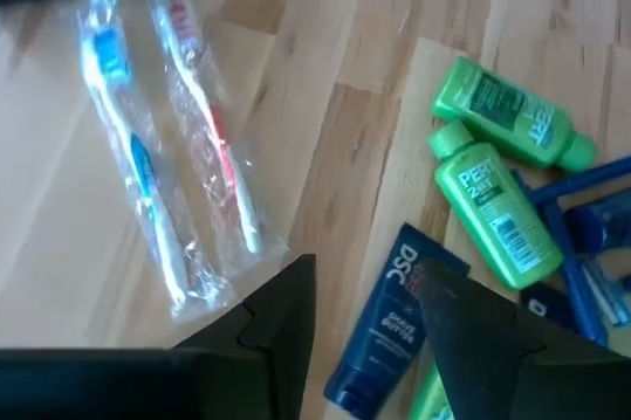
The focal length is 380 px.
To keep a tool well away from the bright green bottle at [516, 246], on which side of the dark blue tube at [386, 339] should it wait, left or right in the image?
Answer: left
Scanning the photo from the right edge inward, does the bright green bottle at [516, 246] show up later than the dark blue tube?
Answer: no
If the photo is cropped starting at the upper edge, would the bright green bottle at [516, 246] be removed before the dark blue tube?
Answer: yes
